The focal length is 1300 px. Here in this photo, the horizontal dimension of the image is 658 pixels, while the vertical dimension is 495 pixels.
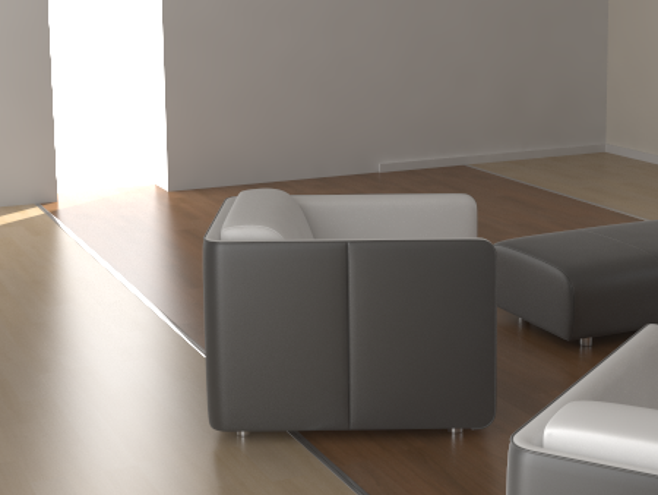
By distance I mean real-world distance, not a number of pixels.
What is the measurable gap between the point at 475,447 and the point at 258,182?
4.73 metres

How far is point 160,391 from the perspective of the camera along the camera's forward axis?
4.69 metres

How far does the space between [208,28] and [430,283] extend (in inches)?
183

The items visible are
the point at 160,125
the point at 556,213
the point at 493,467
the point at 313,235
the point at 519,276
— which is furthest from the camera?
the point at 160,125

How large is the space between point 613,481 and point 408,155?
22.4 ft

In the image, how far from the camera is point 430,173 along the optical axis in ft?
29.1

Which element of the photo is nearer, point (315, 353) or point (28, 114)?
point (315, 353)

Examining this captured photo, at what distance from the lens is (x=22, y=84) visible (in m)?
7.89

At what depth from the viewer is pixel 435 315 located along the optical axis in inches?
159

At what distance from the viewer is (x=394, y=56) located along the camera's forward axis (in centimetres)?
883

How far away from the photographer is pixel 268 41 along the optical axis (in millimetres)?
8446

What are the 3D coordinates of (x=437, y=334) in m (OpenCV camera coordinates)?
(0.34, 0.27, 4.05)

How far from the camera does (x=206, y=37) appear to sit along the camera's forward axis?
828 centimetres

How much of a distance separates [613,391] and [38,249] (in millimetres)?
4632

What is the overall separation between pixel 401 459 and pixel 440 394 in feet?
0.77

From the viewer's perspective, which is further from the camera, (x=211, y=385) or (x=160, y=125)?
(x=160, y=125)

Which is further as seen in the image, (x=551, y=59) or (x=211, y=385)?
(x=551, y=59)

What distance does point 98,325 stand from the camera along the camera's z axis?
549 centimetres

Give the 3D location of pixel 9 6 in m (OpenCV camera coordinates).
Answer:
(-1.90, -1.44, 7.76)

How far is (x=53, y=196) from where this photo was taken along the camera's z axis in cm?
811

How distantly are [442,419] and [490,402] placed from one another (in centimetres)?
16

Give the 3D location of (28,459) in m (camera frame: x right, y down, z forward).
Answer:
(-0.92, 0.65, 4.11)

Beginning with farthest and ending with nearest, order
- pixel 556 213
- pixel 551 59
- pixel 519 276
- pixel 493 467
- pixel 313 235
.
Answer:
1. pixel 551 59
2. pixel 556 213
3. pixel 519 276
4. pixel 313 235
5. pixel 493 467
